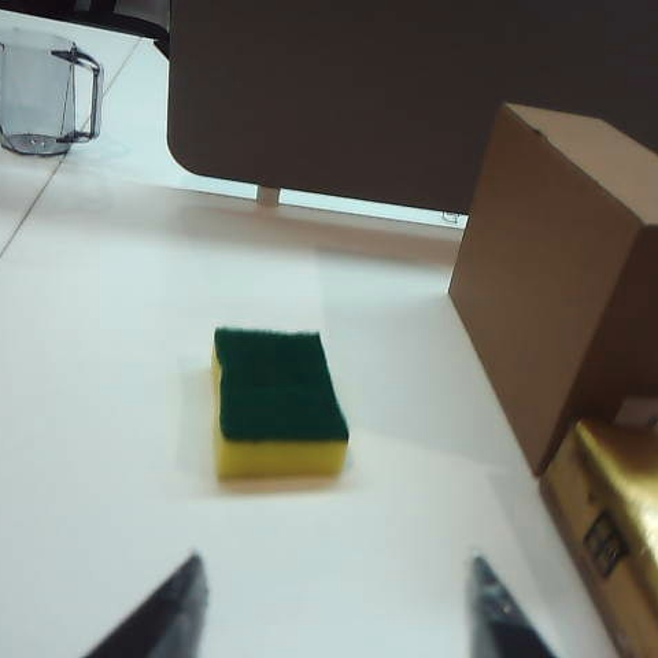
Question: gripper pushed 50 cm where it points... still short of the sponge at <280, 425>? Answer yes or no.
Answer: No

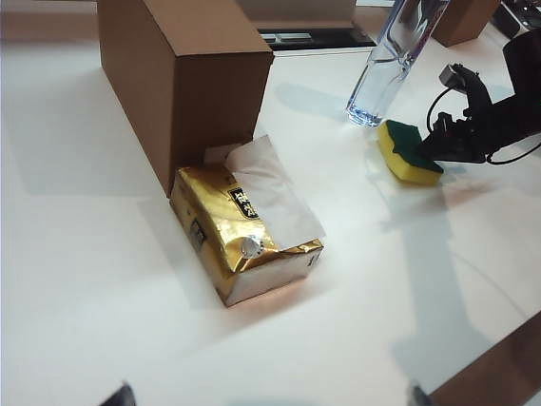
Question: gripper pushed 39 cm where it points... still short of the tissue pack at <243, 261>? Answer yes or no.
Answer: No

